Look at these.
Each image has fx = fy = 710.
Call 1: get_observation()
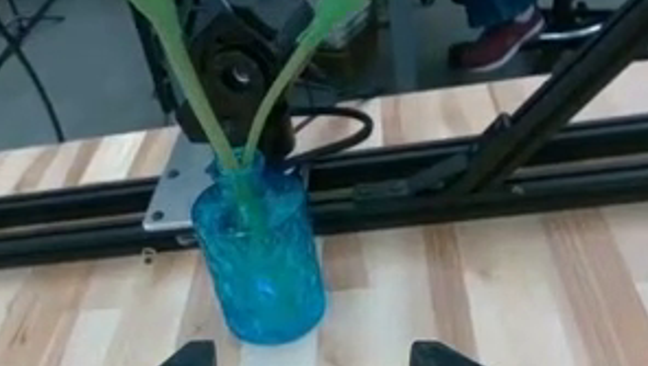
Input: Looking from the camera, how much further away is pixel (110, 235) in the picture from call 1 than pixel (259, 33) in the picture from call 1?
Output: 11.3 cm
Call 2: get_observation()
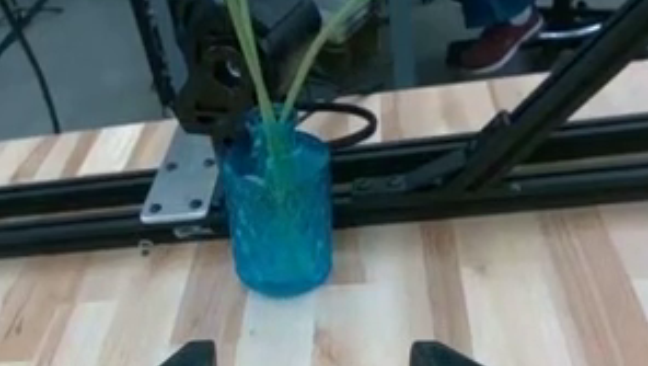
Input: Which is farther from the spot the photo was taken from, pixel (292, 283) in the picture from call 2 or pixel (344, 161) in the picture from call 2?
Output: pixel (344, 161) in the picture from call 2
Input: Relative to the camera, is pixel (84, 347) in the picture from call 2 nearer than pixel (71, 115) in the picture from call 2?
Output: yes
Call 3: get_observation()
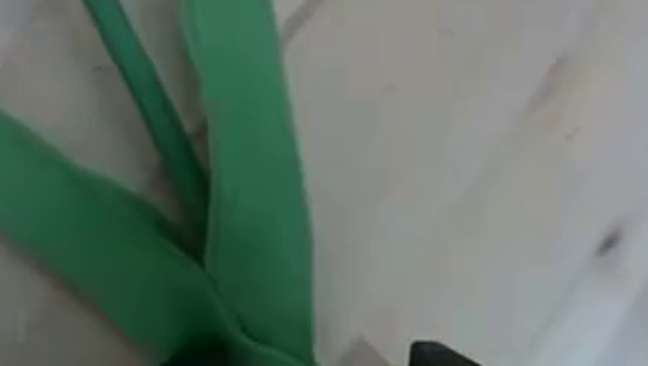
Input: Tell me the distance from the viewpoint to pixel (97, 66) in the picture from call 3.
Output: 9.5 cm
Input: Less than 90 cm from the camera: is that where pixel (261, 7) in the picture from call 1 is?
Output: yes
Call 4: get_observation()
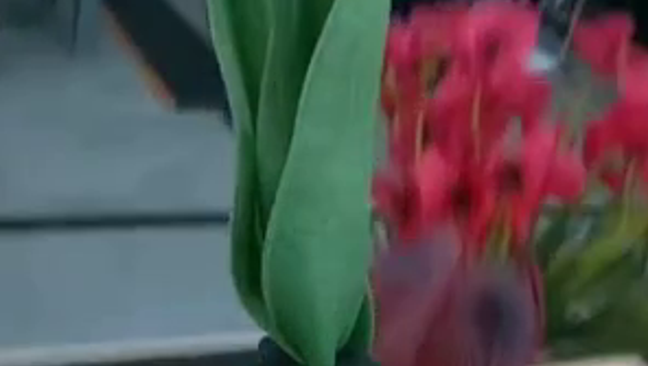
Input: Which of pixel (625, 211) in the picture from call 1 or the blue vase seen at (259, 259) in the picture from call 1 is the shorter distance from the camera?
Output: the blue vase seen at (259, 259) in the picture from call 1
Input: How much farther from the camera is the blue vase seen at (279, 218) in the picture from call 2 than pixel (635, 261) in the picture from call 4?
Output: 9.0 cm
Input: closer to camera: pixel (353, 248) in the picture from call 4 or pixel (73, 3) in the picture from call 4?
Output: pixel (353, 248) in the picture from call 4
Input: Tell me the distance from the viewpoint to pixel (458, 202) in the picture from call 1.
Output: 47.9 cm
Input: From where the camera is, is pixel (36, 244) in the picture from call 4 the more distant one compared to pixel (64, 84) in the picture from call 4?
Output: no
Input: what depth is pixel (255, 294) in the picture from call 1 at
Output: 39.6 cm
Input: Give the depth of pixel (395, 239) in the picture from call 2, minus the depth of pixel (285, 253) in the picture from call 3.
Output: 36.6 cm
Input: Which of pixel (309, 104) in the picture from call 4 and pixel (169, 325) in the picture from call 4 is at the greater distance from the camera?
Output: pixel (169, 325) in the picture from call 4
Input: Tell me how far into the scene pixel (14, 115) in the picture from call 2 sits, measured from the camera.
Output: 282.5 cm
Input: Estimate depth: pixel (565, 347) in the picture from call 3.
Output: 13.5 cm
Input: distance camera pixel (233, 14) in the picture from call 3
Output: 10.4 cm
